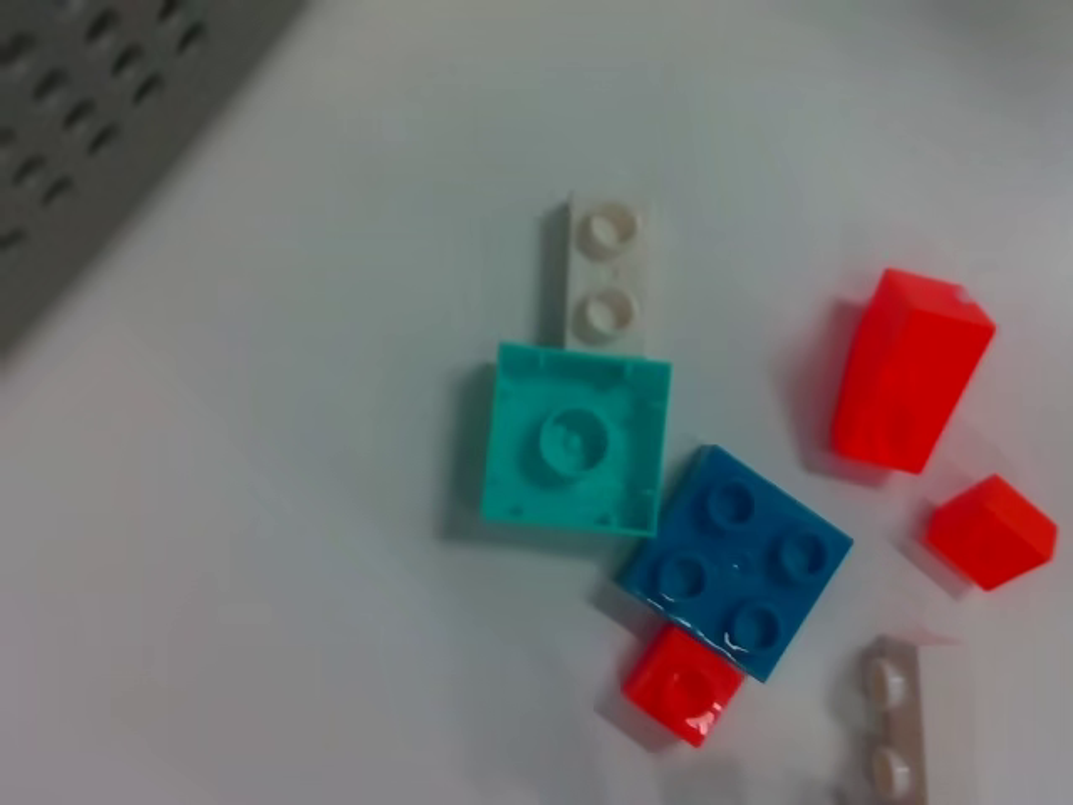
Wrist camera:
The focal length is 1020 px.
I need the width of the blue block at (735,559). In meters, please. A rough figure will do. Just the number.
0.03
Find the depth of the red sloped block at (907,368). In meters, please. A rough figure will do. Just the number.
0.18
